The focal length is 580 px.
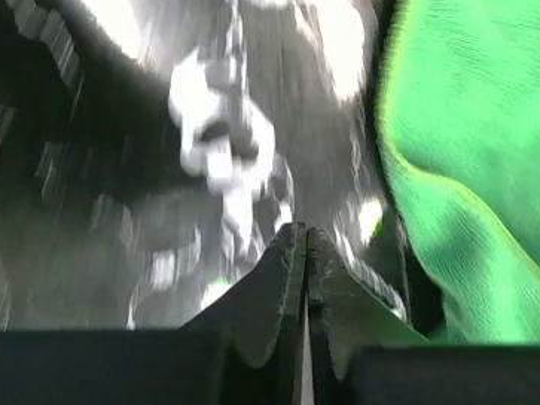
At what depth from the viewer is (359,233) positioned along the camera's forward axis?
0.197m

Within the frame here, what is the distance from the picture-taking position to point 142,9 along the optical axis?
13.5cm

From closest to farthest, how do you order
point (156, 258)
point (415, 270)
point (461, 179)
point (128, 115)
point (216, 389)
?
point (216, 389)
point (128, 115)
point (156, 258)
point (461, 179)
point (415, 270)

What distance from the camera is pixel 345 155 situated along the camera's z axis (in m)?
0.180

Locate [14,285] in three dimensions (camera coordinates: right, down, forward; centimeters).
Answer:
(-6.4, 2.1, 15.1)

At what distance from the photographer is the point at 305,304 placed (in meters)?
0.100

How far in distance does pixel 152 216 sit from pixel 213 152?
0.024 metres

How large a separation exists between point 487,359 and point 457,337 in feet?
0.647

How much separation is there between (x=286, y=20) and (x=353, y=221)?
73 mm

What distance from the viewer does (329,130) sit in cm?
17.3

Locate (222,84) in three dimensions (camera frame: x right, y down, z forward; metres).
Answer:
(-0.012, -0.031, 0.151)

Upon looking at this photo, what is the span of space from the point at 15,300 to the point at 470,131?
145 mm

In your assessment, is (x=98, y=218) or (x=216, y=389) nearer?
(x=216, y=389)

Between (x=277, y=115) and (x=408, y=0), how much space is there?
5.0 centimetres

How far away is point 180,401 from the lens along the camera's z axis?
0.034 metres

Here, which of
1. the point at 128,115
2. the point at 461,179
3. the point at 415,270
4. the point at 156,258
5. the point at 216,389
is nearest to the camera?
the point at 216,389

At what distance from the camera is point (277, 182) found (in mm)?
173

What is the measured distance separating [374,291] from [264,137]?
0.082 metres

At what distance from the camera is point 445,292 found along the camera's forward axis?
208mm

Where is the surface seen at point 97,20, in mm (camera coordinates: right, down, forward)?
(-39, -41, 132)

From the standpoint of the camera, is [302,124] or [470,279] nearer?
[302,124]

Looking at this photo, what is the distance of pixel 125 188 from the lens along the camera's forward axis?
15.3 cm
